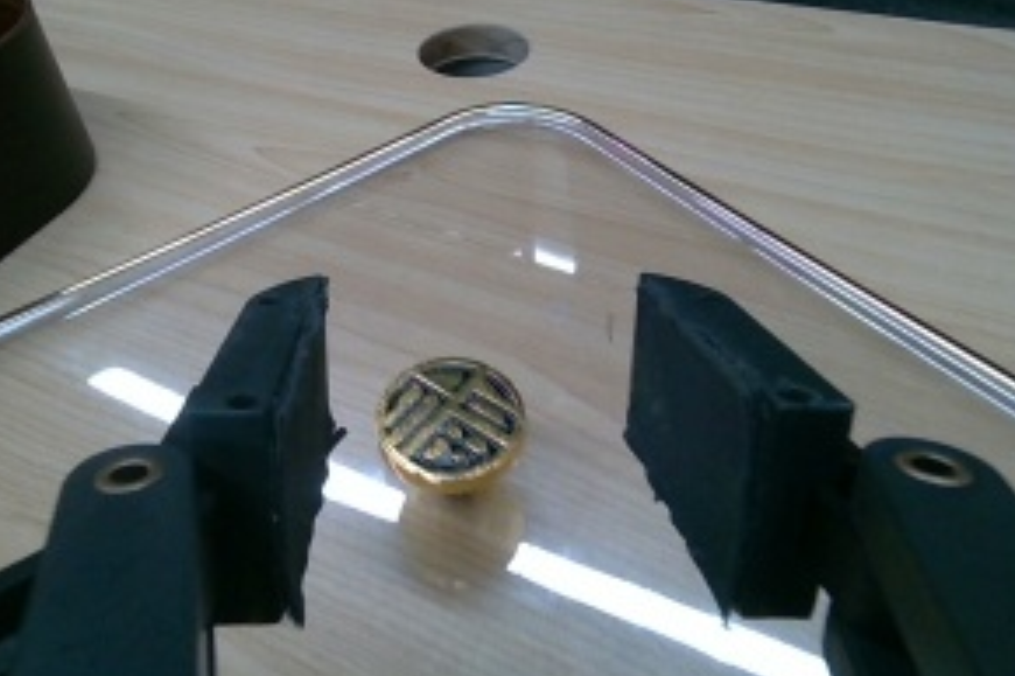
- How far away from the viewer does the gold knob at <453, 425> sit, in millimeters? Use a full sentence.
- The range from the camera to the gold knob at <453, 425> is 164 mm.
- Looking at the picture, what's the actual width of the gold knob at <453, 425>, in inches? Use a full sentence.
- The gold knob at <453, 425> is roughly 1.3 in across.
